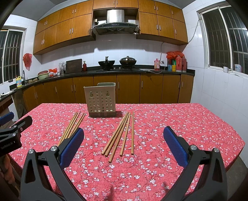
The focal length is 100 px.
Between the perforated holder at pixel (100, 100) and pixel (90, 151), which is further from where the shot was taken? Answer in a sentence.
When pixel (90, 151) and the perforated holder at pixel (100, 100) are compared by camera distance, the farther is the perforated holder at pixel (100, 100).
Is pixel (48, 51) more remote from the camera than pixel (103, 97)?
Yes
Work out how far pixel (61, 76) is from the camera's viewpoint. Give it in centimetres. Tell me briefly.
Pixel (61, 76) has a depth from the camera of 140.3cm.
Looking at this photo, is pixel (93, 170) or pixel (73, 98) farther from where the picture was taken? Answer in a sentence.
Of pixel (93, 170) and pixel (73, 98), the more remote from the camera is pixel (73, 98).
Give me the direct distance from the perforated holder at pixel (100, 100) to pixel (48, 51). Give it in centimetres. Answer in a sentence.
The estimated distance from pixel (48, 51) to the perforated holder at pixel (100, 100) is 250.4cm.
